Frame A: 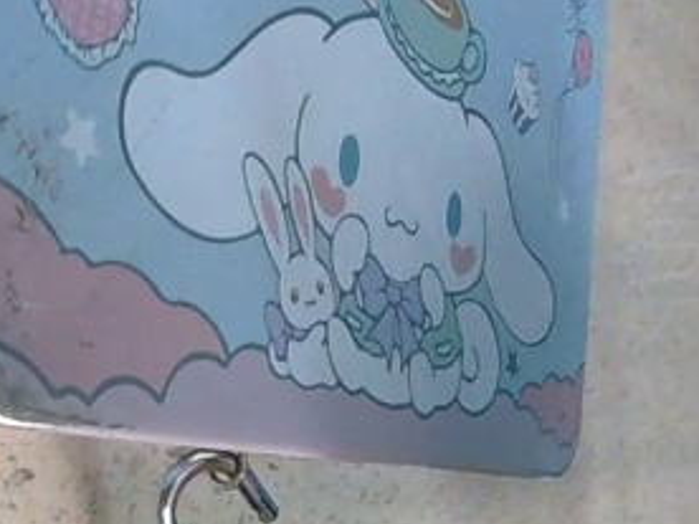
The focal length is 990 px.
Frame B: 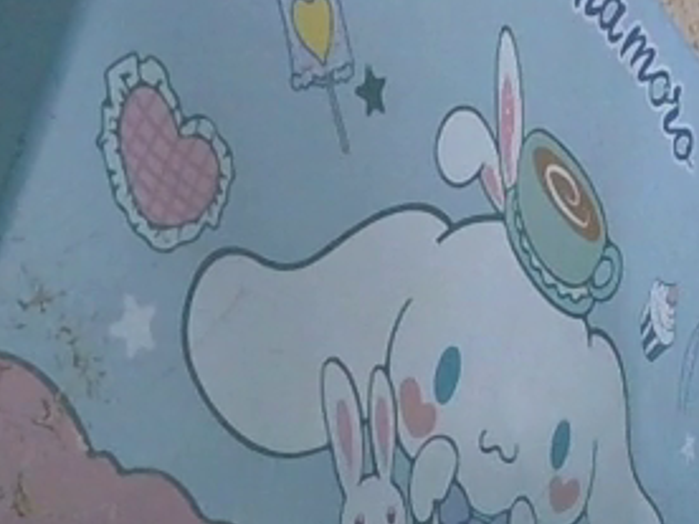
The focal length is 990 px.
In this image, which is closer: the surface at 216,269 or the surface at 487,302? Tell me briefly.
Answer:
Should be the surface at 216,269.
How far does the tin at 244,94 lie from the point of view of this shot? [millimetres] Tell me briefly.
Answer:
Somewhere near 107 millimetres.
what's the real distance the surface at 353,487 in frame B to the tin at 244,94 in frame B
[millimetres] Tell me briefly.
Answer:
Roughly 49 millimetres in a straight line.
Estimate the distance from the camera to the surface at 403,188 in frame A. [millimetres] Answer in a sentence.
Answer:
The depth is 169 millimetres.
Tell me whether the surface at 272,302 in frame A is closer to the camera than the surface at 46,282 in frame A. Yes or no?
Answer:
No.
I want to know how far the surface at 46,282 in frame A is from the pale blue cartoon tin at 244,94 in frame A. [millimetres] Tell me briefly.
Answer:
roughly 43 millimetres
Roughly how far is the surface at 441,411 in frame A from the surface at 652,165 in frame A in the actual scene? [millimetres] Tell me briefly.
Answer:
Close to 382 millimetres.
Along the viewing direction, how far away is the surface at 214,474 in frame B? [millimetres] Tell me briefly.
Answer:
Around 103 millimetres.
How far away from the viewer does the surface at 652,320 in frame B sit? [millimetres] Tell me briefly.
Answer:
183 millimetres, roughly.
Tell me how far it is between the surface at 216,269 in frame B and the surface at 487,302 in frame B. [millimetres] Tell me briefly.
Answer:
52 millimetres or so.
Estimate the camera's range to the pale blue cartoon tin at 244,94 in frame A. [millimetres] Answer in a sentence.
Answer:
I'd estimate 135 millimetres.
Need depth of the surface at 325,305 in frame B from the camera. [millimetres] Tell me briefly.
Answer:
Looks like 117 millimetres.
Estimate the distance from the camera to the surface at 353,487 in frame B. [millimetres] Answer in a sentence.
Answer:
Its depth is about 120 millimetres.
